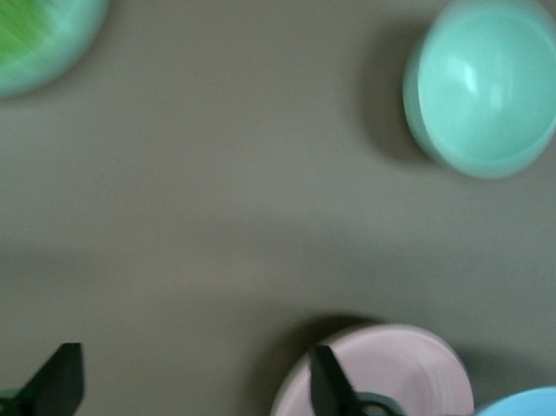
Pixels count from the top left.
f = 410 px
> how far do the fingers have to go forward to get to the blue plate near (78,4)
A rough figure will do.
Approx. 15cm
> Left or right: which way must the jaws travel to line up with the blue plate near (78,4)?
Left
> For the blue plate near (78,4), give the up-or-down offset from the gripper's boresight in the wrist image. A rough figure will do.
Up: 21cm
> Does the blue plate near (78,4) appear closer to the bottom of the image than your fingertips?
No
